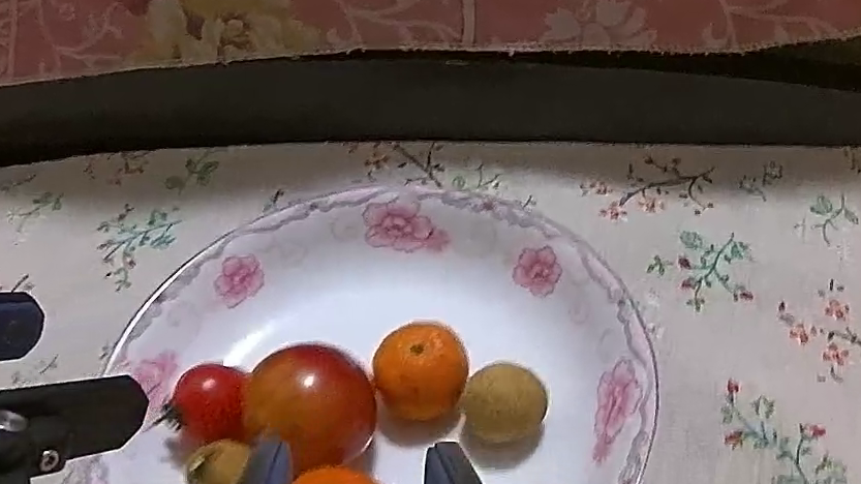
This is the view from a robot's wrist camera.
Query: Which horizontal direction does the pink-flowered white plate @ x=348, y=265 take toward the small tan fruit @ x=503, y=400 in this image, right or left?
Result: Right.
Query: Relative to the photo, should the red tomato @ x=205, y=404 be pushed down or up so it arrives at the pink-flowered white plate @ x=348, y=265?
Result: Up.
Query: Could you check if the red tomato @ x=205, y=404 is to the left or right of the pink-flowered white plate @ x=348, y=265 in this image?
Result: Left.
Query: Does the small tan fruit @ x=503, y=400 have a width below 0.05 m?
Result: Yes.
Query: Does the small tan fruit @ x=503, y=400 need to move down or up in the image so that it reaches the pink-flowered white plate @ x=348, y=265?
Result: Up.
